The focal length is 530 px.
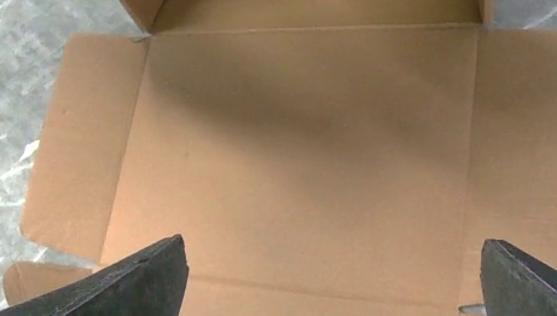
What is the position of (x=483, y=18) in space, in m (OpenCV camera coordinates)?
(0.139, -0.094, 0.342)

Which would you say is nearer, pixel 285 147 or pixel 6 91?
pixel 285 147

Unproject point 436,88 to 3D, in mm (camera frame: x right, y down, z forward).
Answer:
(107, -46, 344)

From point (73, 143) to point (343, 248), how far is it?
0.234m

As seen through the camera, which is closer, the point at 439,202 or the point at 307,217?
the point at 439,202

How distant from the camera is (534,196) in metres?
0.298

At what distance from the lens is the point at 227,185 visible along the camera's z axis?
0.372 m

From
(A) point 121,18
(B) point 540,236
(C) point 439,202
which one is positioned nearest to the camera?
(B) point 540,236

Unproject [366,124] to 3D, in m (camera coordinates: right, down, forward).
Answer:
(0.060, -0.023, 0.352)

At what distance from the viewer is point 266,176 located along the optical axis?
0.364 m

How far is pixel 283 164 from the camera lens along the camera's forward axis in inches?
14.27

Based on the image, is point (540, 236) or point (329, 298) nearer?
point (540, 236)

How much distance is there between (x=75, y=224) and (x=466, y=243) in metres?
0.280

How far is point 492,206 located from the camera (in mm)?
305

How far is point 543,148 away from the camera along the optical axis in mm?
307

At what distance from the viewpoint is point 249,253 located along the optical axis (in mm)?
348

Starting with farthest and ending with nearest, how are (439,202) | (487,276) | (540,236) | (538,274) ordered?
(439,202)
(540,236)
(487,276)
(538,274)

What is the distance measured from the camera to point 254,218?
35.5cm

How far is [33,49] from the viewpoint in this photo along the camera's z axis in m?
0.490

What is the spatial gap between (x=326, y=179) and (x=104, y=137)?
0.183m

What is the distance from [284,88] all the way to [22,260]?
0.232 meters

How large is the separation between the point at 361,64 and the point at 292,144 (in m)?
0.075
